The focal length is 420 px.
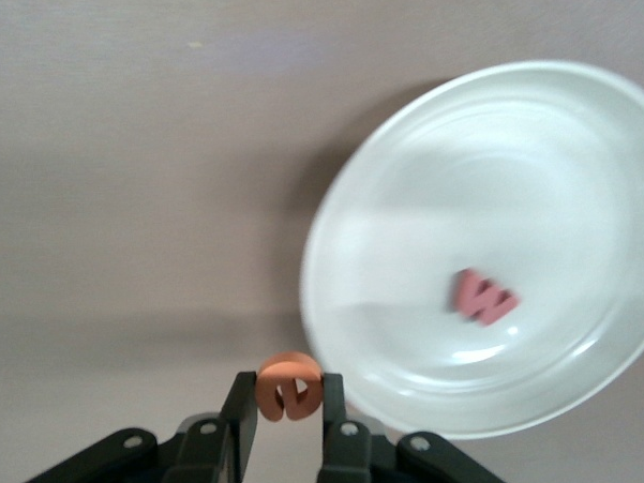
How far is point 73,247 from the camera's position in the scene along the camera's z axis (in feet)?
0.666

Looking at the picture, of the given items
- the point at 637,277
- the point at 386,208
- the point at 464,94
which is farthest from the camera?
the point at 637,277

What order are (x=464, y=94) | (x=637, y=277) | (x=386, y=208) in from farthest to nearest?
(x=637, y=277) → (x=386, y=208) → (x=464, y=94)

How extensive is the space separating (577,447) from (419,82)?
267 millimetres

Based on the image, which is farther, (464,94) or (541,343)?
(541,343)

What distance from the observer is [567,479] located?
291 millimetres

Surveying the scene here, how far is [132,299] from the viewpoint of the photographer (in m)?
0.215

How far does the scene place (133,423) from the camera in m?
0.241

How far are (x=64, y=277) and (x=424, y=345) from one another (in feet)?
0.643

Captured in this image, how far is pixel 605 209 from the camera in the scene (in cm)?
21.7

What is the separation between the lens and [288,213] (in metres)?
0.208

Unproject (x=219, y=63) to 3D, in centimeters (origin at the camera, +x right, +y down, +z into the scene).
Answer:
(-4.6, -7.9, 18.3)

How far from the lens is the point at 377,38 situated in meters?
0.186

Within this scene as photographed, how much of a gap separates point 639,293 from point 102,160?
0.287 meters

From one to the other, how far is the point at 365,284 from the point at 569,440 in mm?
195

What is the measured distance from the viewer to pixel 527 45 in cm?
19.4

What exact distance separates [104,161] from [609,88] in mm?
227

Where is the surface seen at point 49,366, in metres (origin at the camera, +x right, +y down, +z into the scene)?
(-0.149, 0.069, 0.223)

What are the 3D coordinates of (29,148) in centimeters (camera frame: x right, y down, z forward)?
(-13.3, -4.2, 18.6)

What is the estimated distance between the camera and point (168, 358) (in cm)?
22.9

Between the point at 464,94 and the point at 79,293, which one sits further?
the point at 79,293

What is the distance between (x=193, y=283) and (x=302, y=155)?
8.7 cm

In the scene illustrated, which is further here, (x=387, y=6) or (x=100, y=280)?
(x=100, y=280)
